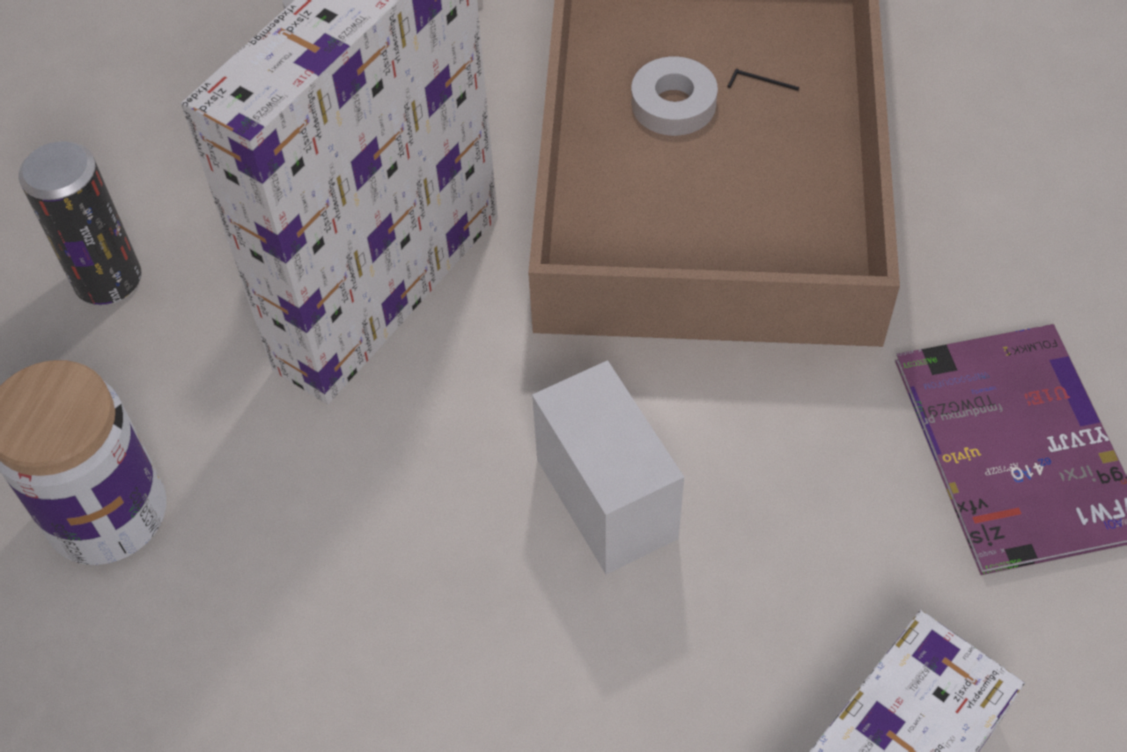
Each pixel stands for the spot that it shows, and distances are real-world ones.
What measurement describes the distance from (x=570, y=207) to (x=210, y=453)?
0.339 metres

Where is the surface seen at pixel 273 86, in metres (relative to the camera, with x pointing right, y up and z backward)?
(-0.169, 0.169, -0.866)

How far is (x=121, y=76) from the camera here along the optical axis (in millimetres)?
1269

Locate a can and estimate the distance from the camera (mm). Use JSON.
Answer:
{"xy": [80, 222], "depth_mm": 1052}

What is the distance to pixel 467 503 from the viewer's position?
1.035 m

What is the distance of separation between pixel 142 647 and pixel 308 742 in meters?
0.134

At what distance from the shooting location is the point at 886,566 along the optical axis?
1001 millimetres

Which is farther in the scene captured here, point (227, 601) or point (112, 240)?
point (112, 240)

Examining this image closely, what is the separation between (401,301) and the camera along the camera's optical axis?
1.102 m

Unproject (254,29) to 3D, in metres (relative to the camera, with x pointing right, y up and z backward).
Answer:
(-0.269, 0.302, -1.296)

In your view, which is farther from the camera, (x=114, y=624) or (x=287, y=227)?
(x=114, y=624)

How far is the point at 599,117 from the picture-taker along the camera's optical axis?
1226mm

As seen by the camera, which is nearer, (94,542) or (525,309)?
(94,542)

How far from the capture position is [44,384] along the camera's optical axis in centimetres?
93.4

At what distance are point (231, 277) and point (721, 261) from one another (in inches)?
14.89

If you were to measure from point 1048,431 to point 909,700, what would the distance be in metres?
0.265

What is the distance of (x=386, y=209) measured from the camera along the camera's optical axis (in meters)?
1.015

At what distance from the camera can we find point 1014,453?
3.400 feet
